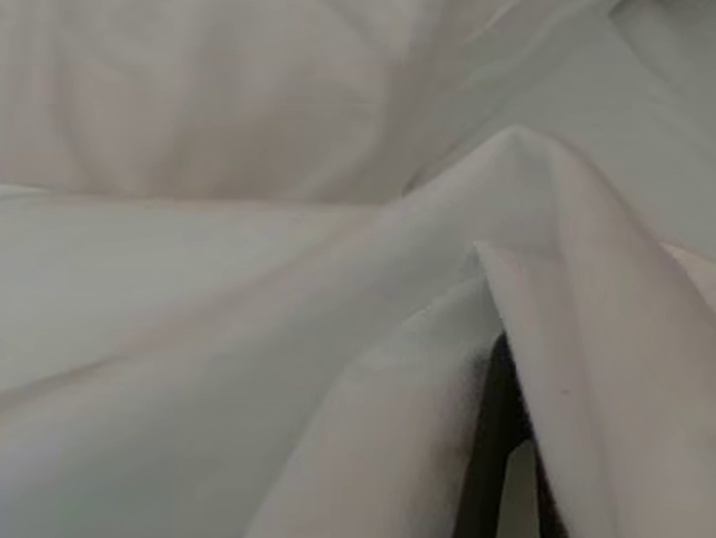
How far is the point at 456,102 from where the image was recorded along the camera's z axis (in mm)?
435

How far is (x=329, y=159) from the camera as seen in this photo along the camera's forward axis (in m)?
0.396

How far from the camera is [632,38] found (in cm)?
48.5

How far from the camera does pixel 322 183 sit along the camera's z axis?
15.63 inches

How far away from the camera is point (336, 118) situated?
1.296 feet

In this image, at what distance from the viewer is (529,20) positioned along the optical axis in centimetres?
44.1

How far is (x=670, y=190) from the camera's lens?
44.8cm

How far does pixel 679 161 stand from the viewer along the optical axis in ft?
1.491
